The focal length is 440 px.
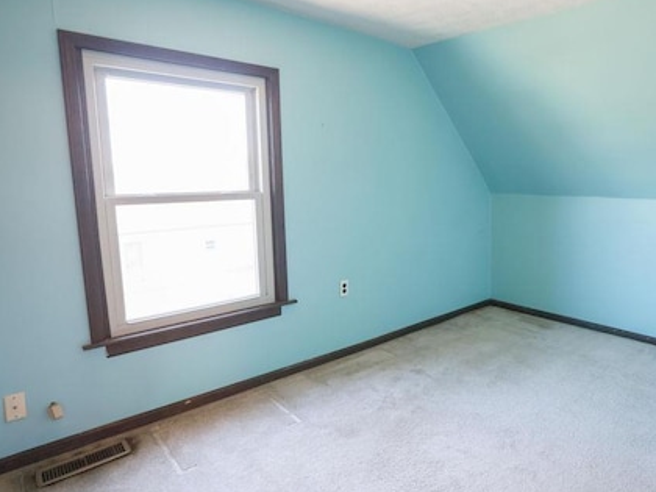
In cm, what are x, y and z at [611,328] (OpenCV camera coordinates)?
(235, 69, 336)

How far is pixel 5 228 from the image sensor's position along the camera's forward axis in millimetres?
2144

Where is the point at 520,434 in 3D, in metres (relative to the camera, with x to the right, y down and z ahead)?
(1.00, 0.97, 2.16)

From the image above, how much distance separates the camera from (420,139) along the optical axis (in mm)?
3493

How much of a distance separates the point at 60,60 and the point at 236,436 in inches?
75.9

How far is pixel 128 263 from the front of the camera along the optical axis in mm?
2478

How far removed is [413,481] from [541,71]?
2.54 meters

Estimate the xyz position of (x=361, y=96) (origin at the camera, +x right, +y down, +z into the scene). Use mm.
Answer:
(252, -1044, 3092)

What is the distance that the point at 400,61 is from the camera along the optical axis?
10.7 ft

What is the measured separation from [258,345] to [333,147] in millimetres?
1370

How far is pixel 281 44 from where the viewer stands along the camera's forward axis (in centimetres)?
272

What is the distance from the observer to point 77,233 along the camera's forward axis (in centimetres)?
228

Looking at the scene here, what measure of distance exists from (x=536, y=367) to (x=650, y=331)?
1119 millimetres

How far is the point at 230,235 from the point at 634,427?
8.22ft

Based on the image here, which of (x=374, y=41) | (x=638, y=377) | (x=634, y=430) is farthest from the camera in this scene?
(x=374, y=41)

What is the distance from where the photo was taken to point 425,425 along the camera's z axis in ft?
7.61

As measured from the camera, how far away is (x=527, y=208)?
12.7 ft

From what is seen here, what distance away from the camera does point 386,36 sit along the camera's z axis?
120 inches

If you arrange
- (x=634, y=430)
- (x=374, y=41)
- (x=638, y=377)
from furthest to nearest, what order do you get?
(x=374, y=41) → (x=638, y=377) → (x=634, y=430)

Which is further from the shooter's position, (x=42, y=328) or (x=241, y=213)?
(x=241, y=213)

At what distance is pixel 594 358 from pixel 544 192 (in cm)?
149

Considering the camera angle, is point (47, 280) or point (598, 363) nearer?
point (47, 280)

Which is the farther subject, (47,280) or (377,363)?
(377,363)
